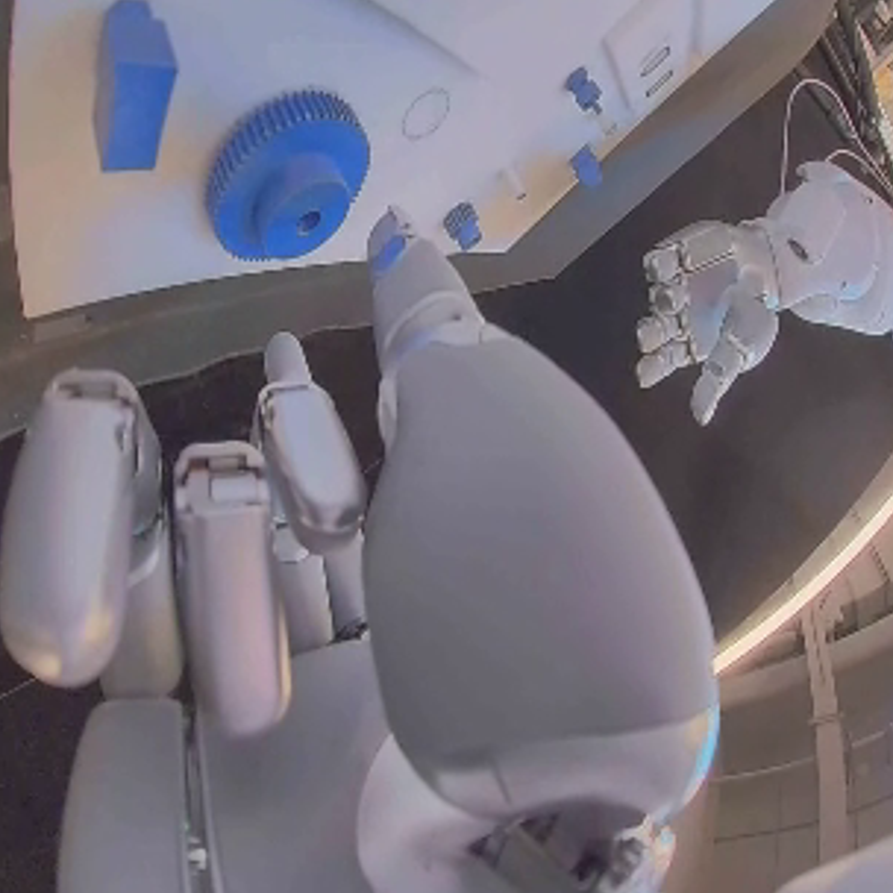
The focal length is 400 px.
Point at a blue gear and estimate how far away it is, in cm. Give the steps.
Position in the image: (289, 174)
Edge pixels: (222, 243), (353, 112)
Apparent span = sqrt((353 - 222)^2 + (243 - 112)^2) = 185 px
True span ≈ 5.8 cm
Depth = focal length * true span / apparent span = 400 * 5.8 / 185 = 12.5 cm
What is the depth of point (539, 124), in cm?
20.9
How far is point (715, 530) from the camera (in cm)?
91.1
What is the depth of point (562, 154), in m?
0.262
